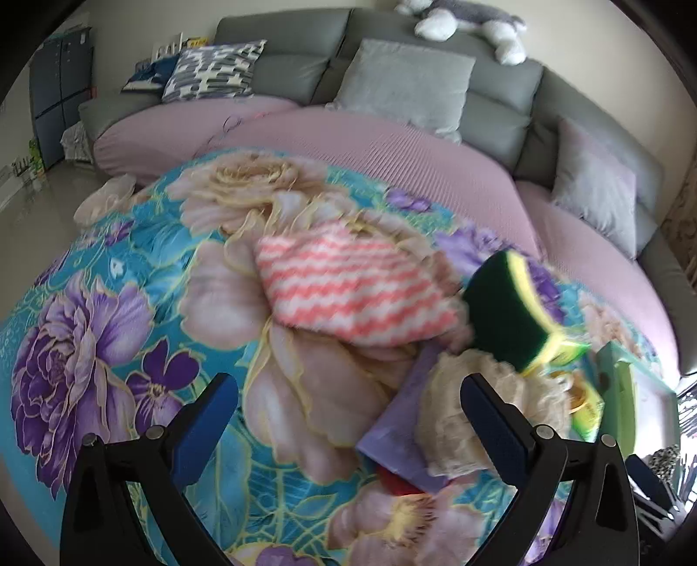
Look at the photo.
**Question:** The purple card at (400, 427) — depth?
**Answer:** 0.143 metres

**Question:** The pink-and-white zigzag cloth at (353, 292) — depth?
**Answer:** 0.200 metres

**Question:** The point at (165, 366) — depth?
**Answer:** 0.157 metres

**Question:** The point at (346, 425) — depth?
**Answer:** 0.164 metres

